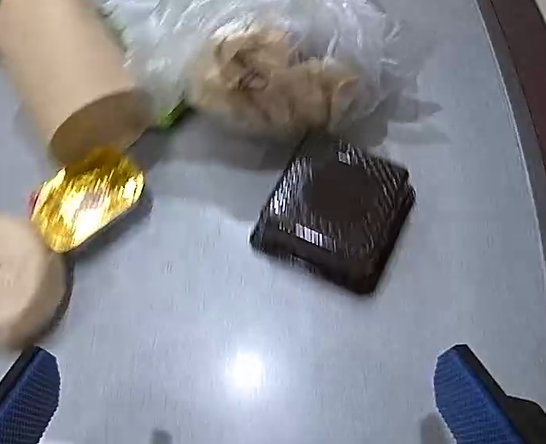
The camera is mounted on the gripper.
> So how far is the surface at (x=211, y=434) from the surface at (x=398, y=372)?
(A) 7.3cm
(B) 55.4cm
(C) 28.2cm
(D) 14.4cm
(A) 7.3cm
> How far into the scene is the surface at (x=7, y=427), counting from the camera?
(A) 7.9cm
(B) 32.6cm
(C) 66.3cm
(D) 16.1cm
(A) 7.9cm
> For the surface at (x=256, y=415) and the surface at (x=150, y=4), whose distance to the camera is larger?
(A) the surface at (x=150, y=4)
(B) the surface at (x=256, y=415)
(A) the surface at (x=150, y=4)
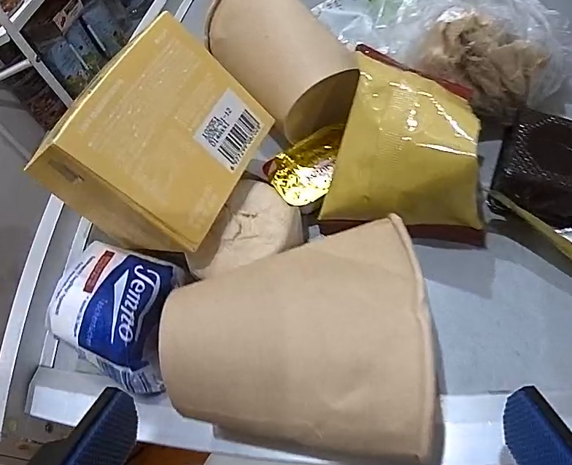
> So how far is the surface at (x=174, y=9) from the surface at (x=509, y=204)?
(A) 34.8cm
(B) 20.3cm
(A) 34.8cm
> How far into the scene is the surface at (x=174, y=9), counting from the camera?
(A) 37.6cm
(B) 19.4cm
(A) 37.6cm
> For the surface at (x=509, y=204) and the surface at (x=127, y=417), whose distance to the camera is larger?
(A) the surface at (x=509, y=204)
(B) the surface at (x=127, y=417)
(A) the surface at (x=509, y=204)
